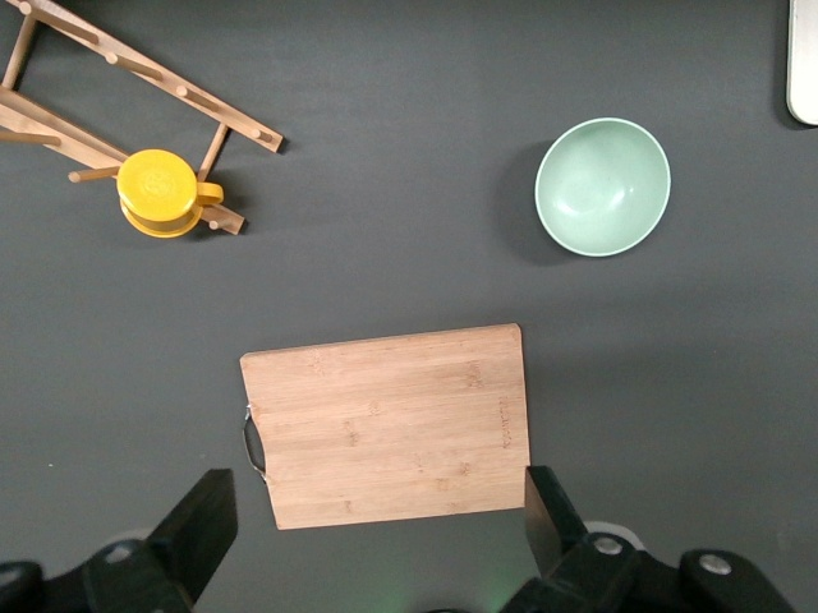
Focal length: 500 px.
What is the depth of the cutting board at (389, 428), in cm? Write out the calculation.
Actual size ≈ 32.3 cm
Opposite edges: (262, 443), (525, 414)
Apparent size = √((525 − 262)² + (443 − 414)²) = 265 px
Distance from the camera = focal length × actual size / apparent size = 500 × 32.3 / 265 = 60.9 cm
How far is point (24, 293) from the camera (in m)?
0.582
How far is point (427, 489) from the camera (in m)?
0.619
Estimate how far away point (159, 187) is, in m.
0.448
